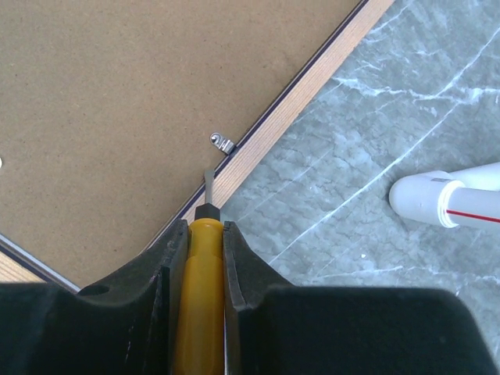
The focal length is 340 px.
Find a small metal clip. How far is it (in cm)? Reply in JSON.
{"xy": [220, 141], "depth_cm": 20.5}
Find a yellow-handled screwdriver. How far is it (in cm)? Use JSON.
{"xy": [199, 331], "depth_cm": 10.1}
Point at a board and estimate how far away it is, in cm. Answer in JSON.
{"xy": [89, 89], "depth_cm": 17.6}
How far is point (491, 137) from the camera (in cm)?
31.5
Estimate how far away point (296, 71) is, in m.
0.221
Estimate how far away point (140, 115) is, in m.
0.187
